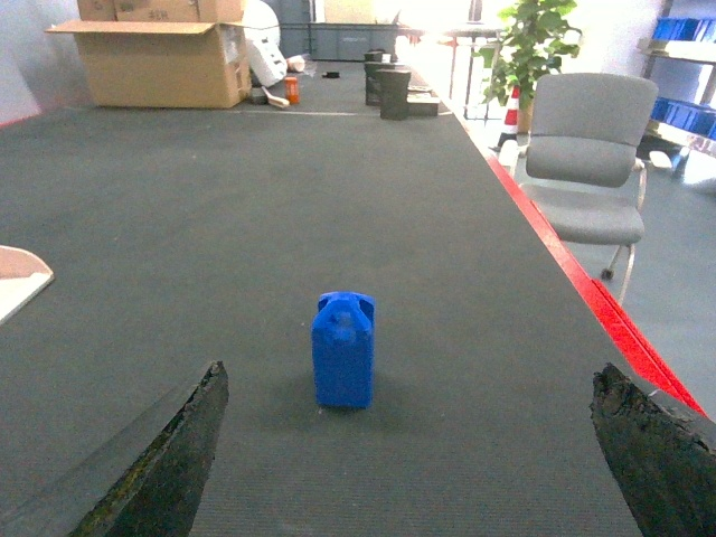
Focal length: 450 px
Tell me the distance from the viewpoint to the grey chair at (587,157). I need it in inches.
67.8
Could you tell me how far apart the tray at (20,279) and the grey chair at (587,157) really are? I need it in inches.
71.1
Depth-wise, the tray at (20,279) or point (184,140): which comes first?
tray at (20,279)
Give an estimate of the distance between point (184,140) and point (469,414). I need it in inches.
39.4
